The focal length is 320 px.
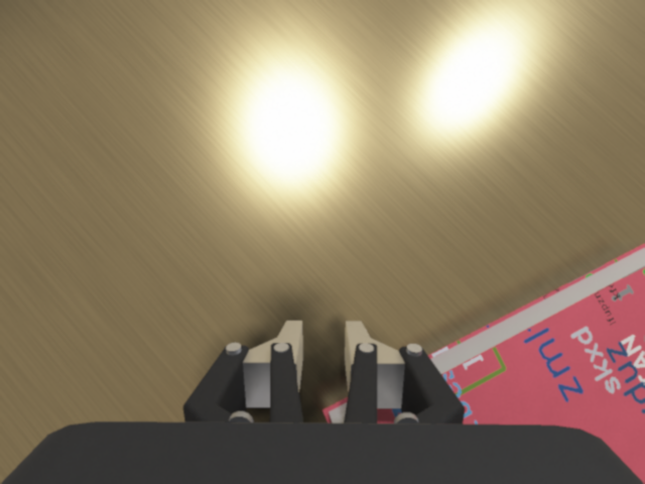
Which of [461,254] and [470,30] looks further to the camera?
[470,30]

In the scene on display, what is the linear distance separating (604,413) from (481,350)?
47mm

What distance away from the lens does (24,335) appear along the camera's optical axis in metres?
0.131

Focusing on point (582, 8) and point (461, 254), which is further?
point (582, 8)

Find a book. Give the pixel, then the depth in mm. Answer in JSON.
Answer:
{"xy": [558, 362], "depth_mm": 120}

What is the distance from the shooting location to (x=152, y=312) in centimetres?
13.7

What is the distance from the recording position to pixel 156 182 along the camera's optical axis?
149 mm

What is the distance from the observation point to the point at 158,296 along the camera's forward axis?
13.9 cm

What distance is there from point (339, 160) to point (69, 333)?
14.0 cm

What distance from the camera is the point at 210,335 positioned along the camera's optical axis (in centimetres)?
13.7

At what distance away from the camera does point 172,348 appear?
5.32 inches

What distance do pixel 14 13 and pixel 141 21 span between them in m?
0.060

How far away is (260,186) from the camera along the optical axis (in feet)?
0.502

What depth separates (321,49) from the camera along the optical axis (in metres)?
0.172

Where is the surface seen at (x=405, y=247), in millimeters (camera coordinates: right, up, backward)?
(40, -3, -153)

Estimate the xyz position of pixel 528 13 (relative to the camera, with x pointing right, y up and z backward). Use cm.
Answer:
(12.1, 13.5, -18.9)

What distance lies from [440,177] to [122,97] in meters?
0.162

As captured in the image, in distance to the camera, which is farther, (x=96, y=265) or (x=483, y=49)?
(x=483, y=49)
